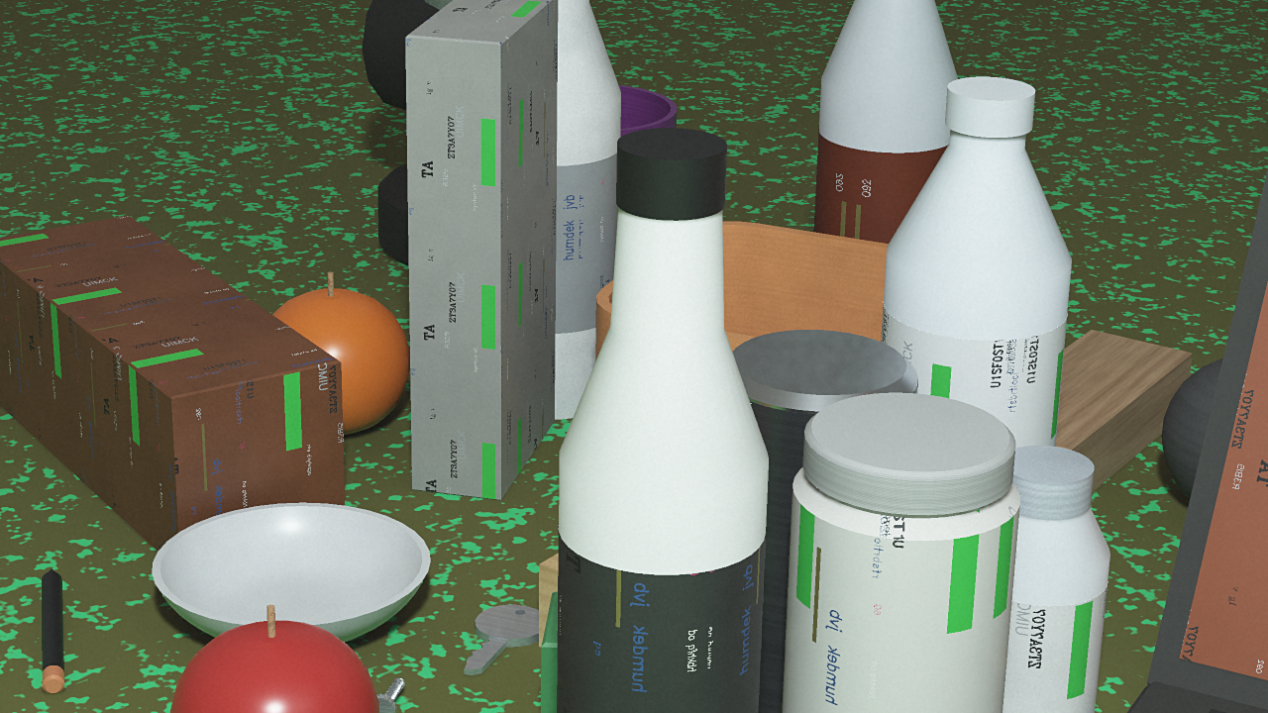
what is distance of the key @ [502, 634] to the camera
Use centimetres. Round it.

90

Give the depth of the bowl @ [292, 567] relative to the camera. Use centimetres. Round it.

94

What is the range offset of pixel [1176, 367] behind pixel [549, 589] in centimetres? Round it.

20

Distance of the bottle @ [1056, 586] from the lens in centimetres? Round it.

81

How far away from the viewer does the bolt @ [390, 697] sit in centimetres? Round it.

85

